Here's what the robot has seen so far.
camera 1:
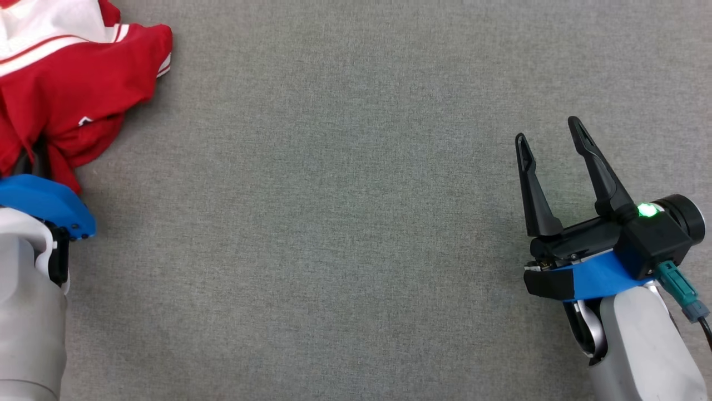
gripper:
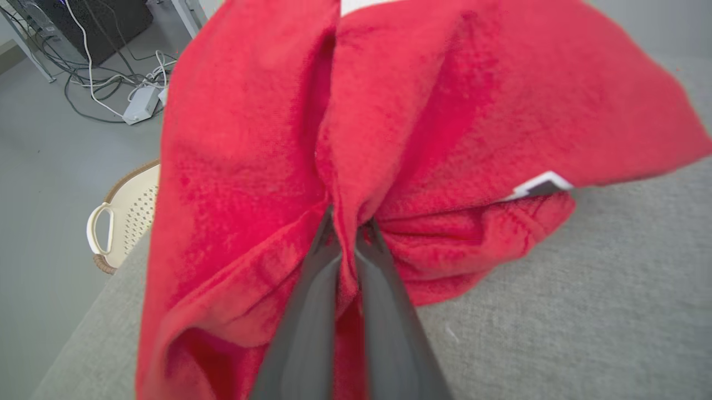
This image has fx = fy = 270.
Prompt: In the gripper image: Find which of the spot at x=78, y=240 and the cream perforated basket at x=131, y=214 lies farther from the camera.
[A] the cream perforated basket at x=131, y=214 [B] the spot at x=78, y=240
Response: [B]

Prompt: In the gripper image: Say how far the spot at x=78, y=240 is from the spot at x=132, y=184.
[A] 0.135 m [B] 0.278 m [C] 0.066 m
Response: [B]

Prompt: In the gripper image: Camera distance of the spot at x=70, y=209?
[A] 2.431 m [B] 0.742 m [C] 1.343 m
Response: [B]

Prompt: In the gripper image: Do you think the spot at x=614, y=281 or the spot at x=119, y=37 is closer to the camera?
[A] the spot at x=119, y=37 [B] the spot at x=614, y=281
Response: [B]

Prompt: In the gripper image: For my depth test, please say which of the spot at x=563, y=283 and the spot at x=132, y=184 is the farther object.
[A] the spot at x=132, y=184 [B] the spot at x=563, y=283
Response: [A]

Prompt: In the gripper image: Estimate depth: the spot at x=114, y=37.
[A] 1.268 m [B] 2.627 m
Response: [A]

